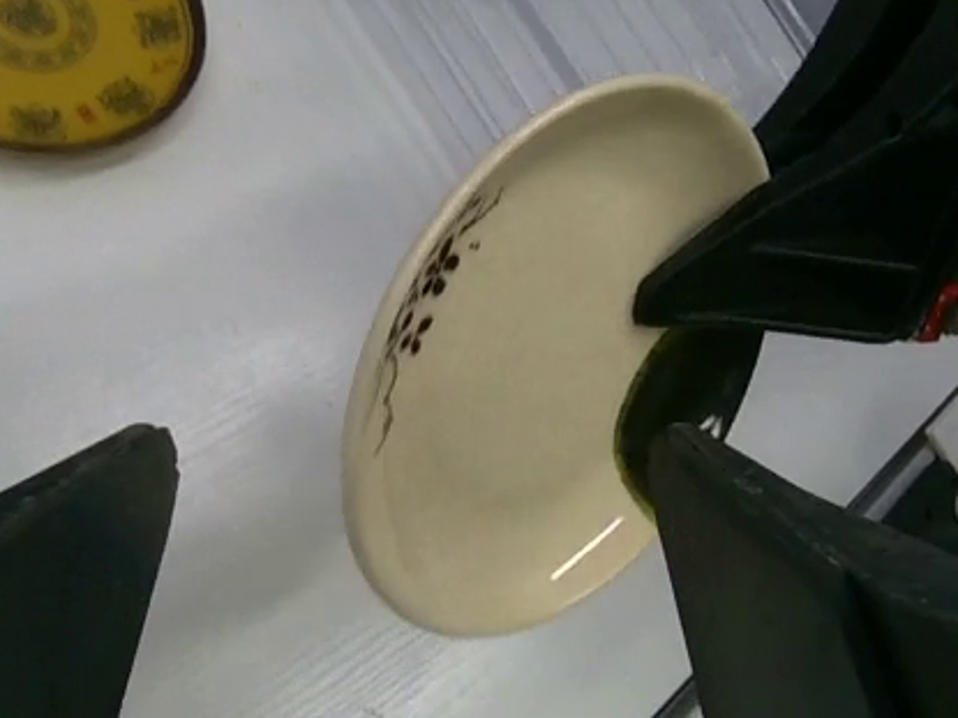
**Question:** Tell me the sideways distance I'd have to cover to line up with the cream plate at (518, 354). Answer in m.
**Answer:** The lateral move that lines the hand up with the cream plate at (518, 354) is 0.025 m right.

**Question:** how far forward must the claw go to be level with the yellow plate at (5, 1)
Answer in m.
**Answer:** The axial distance from the jaws to the yellow plate at (5, 1) is 0.269 m.

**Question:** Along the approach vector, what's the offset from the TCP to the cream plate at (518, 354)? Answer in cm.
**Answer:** In the gripper's forward direction, the gap from the tips to the cream plate at (518, 354) measures 5.9 cm.

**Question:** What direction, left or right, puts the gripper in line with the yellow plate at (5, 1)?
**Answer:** In this image, the yellow plate at (5, 1) sits on the gripper's left.

